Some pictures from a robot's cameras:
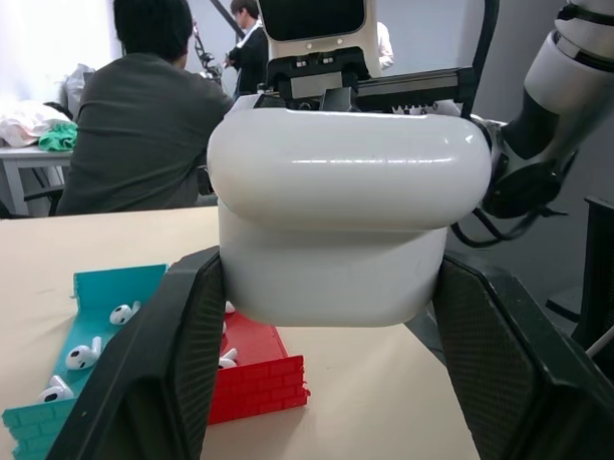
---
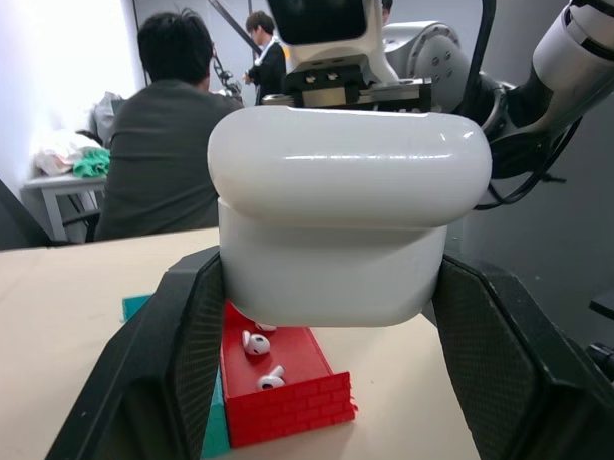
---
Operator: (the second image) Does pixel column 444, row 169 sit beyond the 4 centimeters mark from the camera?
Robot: yes
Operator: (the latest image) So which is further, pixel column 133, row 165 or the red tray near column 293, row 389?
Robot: pixel column 133, row 165
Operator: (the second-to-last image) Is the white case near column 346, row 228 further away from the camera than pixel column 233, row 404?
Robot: no
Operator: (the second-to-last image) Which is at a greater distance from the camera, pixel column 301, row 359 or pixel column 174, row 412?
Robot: pixel column 301, row 359
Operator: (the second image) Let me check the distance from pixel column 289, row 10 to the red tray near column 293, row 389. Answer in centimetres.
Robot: 20.6 centimeters
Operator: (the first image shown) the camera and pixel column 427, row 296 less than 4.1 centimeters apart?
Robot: no
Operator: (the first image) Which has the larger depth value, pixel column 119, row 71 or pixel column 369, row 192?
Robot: pixel column 119, row 71
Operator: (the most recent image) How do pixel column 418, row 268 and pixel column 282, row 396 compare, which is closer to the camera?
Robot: pixel column 418, row 268
